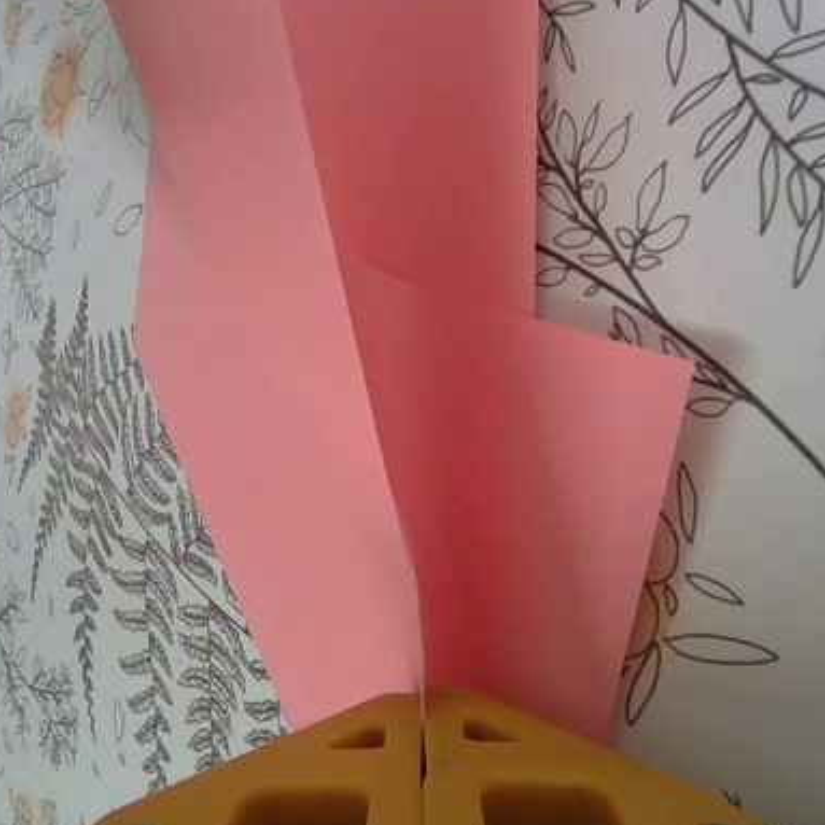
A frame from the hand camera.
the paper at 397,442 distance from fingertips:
0.03 m
